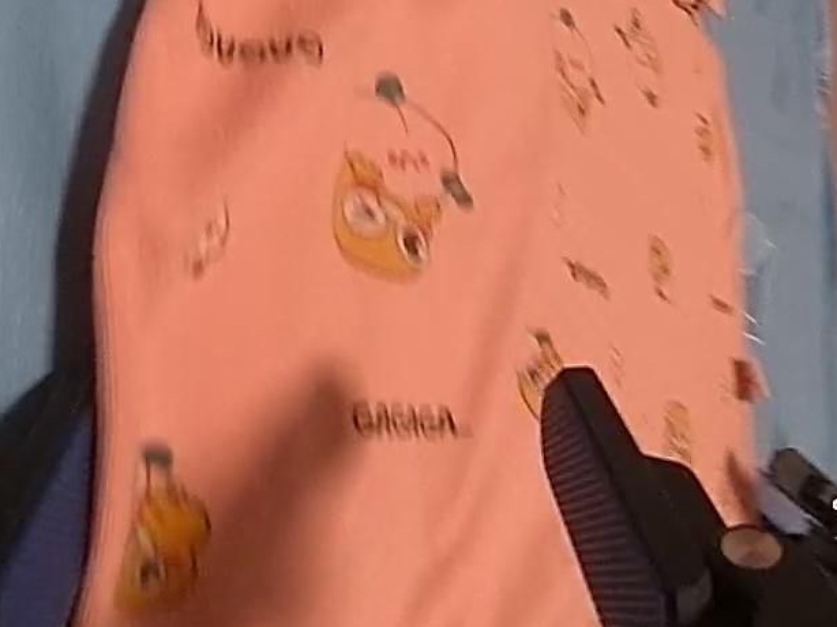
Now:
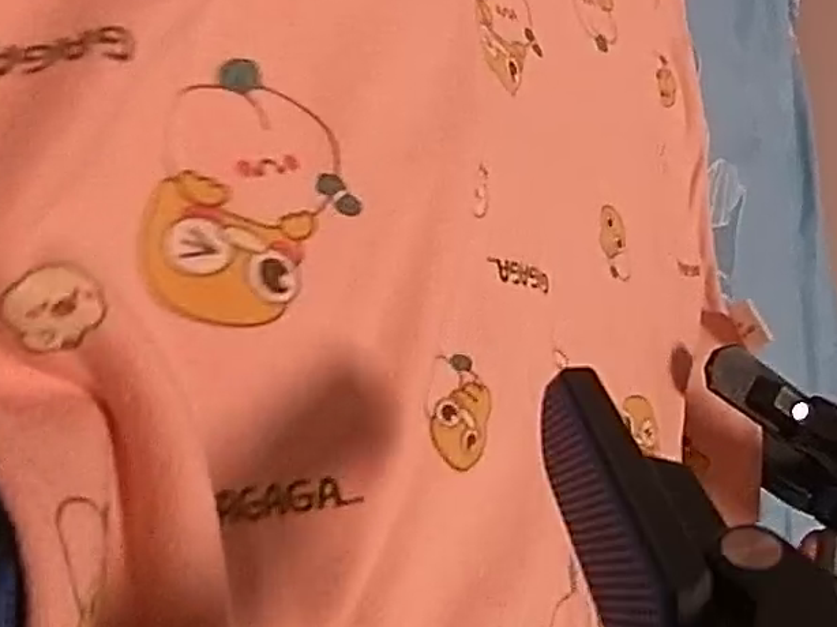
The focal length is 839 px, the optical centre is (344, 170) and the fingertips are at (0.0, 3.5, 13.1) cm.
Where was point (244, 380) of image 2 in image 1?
[391, 321]
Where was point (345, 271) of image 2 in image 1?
[461, 250]
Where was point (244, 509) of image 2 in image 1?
[389, 421]
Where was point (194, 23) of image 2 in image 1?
[361, 43]
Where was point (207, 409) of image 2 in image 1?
[367, 338]
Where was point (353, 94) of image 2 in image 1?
[467, 114]
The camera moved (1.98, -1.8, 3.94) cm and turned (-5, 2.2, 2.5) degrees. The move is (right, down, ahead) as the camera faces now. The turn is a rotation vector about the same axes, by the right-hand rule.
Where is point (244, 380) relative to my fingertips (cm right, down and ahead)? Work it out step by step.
Same point in image 1: (391, 321)
Lens distortion: small
Corrected for the turn = (391, 321) rotated by (5, -2.2, -2.5) degrees = (363, 245)
Parallax in y = 245 − 380 = -135 px
Pixels from centre = 245 − 170 = 75 px
Depth = (focal length × move down − pixels from centre × move ahead) ÷ parallax = (839 × (-1.8) − 75 × 3.94) ÷ (-135) = (-1510.2 − 295.5) ÷ (-135) = -1805.7 ÷ (-135) = 13.4 cm
Right of the camera = (x − centre x) × depth ÷ focal length = (244 − 344) × 13.4 ÷ 839 = -1.6 cm
Down from the camera = (y − centre y) × depth ÷ focal length = (380 − 170) × 13.4 ÷ 839 = 3.4 cm
From the fingertips = (right, down, depth) − fingertips = (-1.6, 3.4, 13.4) − (0.0, 3.5, 13.1) = (-1.6, -0.1, 0.3) cm
Would the fingertips close on that exact spot? yes
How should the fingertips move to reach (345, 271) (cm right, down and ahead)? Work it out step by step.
Same point in image 1: (461, 250)
Lens distortion: small
Corrected for the turn = (461, 250) rotated by (5, -2.2, -2.5) degrees = (430, 172)
Parallax in y = 172 − 271 = -99 px
Pixels from centre = 172 − 170 = 2 px
Depth = (focal length × move down − pixels from centre × move ahead) ÷ parallax = (839 × (-1.8) − 2 × 3.94) ÷ (-99) = (-1510.2 − 7.88) ÷ (-99) = -1518.08 ÷ (-99) = 15.3 cm
Right of the camera = (x − centre x) × depth ÷ focal length = (345 − 344) × 15.3 ÷ 839 = 0.0 cm
Down from the camera = (y − centre y) × depth ÷ focal length = (271 − 170) × 15.3 ÷ 839 = 1.8 cm
From the fingertips = (right, down, depth) − fingertips = (0.0, 1.8, 15.3) − (0.0, 3.5, 13.1) = (0.0, -1.7, 2.2) cm
Would the fingertips close on that exact spot? no
